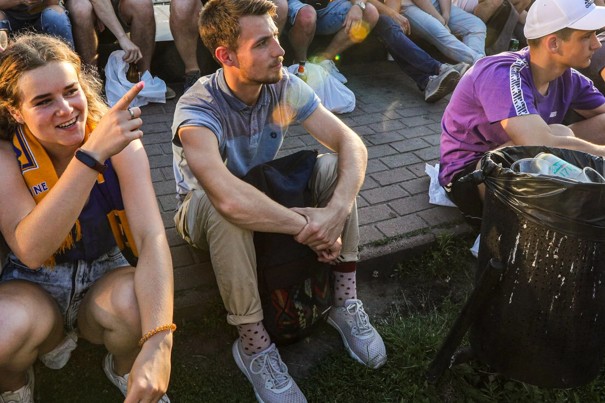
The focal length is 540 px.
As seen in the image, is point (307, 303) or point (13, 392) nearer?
point (13, 392)

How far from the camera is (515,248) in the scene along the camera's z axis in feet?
7.16

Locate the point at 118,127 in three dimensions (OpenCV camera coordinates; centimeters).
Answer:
(-64, -26, 180)

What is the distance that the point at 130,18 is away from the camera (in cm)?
439

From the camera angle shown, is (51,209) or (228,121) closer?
(51,209)

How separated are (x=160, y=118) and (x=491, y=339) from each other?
3.11 metres

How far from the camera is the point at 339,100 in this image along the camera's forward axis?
190 inches

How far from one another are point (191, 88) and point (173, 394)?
1366mm

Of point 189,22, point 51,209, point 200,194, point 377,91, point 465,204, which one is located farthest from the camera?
point 377,91

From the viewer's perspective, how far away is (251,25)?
7.75ft

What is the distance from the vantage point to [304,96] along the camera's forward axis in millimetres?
2663

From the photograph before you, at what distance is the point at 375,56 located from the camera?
237 inches

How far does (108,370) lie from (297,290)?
0.89 metres

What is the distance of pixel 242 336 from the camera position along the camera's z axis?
2.48 m

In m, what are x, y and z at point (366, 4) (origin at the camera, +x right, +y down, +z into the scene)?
(0.64, -2.01, 5.29)

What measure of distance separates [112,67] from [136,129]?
2951 millimetres

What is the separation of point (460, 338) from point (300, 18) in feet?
11.3

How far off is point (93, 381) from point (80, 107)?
1.26 m

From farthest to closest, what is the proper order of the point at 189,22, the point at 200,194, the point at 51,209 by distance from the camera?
the point at 189,22 → the point at 200,194 → the point at 51,209

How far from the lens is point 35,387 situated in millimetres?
2372

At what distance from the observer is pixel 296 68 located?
4678 millimetres

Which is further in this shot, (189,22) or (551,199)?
(189,22)

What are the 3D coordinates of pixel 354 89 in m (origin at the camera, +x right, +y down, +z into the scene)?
(0.51, -1.17, 5.44)
